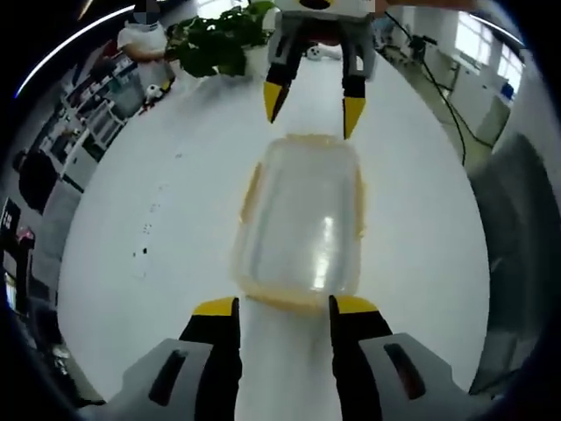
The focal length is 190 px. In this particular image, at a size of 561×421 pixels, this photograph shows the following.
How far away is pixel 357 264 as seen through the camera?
207 millimetres

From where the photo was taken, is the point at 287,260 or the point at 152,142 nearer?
the point at 287,260

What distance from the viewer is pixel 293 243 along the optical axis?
9.06 inches

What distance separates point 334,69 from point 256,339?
2.308 ft

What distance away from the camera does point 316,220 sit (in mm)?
240

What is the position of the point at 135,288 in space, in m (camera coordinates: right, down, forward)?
(-0.259, 0.131, 0.224)

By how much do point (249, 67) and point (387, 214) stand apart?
528 mm

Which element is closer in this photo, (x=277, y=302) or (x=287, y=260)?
(x=277, y=302)

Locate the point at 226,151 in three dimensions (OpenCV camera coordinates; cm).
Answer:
(-11.0, -11.4, 32.4)

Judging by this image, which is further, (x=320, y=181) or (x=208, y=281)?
(x=320, y=181)

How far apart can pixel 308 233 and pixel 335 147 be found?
0.518 feet

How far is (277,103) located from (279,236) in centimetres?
15.9

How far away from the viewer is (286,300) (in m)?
0.199

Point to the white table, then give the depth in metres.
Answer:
(175, 211), 0.278 metres

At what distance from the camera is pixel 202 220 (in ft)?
0.862

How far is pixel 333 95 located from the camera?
37.6 centimetres

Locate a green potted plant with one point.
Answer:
[220, 40]

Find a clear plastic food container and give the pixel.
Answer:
(299, 231)

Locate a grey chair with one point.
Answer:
(516, 228)

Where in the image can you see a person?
(145,40)

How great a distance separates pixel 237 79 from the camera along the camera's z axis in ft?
1.636

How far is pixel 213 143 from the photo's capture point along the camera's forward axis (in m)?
0.342
